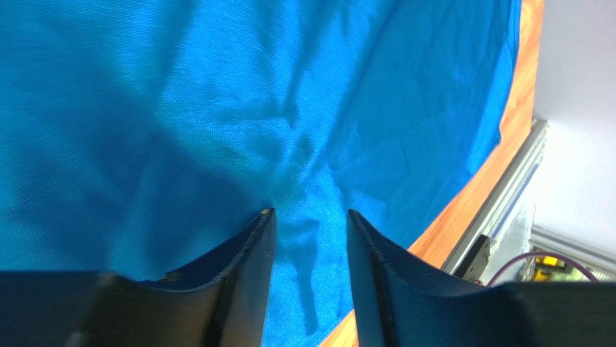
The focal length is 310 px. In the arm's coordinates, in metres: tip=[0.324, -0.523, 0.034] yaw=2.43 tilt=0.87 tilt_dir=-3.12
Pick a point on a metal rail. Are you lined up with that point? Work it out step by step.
Metal rail: pixel (498, 209)
Spot straight below the gripper: (289, 205)
Offset right in the image: about 0.365 m
Offset up in the image: about -0.116 m
Image right, in the arm's axes = (cos(yaw), sin(yaw)) = (cos(2.43), sin(2.43)) = (-0.757, 0.653)
Image up, in the arm's axes = (-sin(yaw), cos(yaw)) = (-0.653, -0.757)
Move = offset right * image right + offset up * image up = 0.365 * (-0.757, 0.653) + (-0.116) * (-0.653, -0.757) = (-0.201, 0.326) m
Target = tip + move = (0.324, -0.523) + (-0.201, 0.326) = (0.123, -0.197) m
Length of the move = sqrt((-0.201)^2 + 0.326^2) = 0.383 m
Lined up (within 0.02 m)? 0.383 >= 0.02, so no
